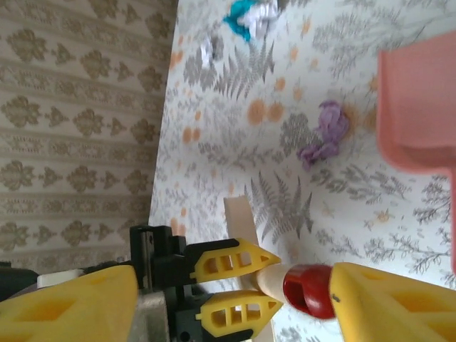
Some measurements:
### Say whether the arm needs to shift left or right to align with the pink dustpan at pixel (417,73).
right

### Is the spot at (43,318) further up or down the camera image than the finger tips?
down

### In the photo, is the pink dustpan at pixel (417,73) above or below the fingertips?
above

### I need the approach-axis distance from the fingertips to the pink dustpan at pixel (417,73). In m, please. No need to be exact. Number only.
0.20

